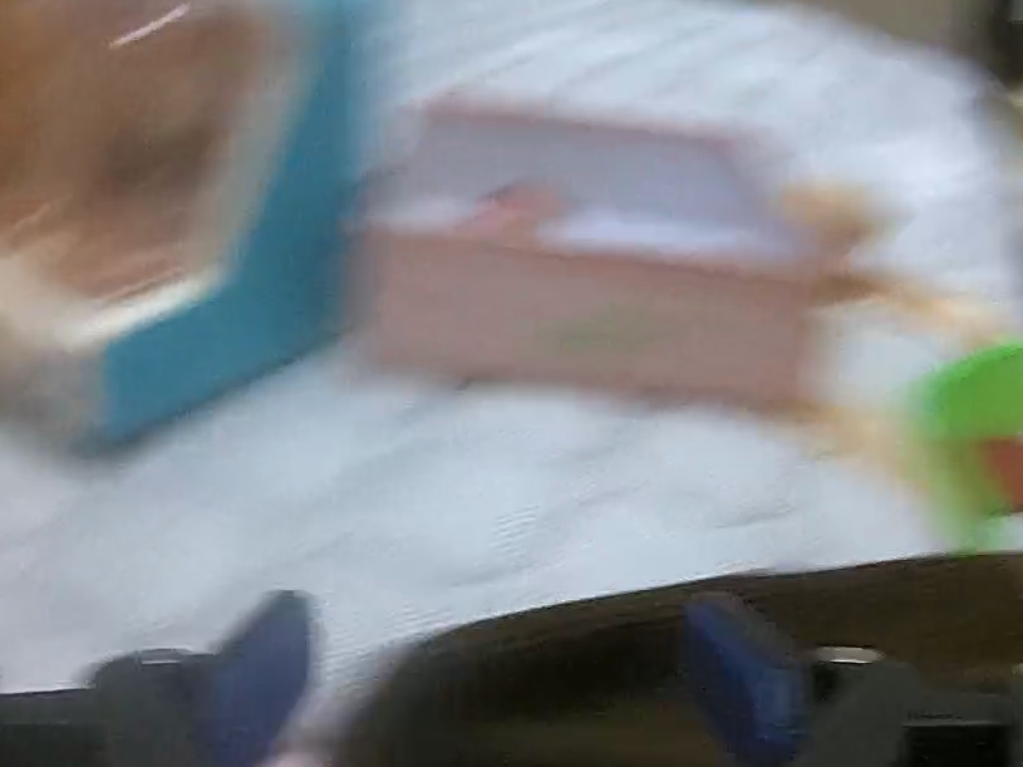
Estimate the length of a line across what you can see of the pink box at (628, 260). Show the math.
Actual size ≈ 17.2 cm
Edges: (368, 226), (813, 285)
Apparent size = √((813 − 368)² + (285 − 226)²) = 449 px
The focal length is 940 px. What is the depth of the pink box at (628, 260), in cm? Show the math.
Distance from the camera = focal length × actual size ÷ apparent size = 940 × 17.2 ÷ 449 = 36.0 cm
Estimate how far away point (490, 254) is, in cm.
34.8
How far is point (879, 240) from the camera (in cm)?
56.3
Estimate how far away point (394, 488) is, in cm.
32.2
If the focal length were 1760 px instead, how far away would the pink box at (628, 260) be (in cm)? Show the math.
Distance from the camera = focal length × actual size ÷ apparent size = 1760 × 17.2 ÷ 449 = 67.4 cm
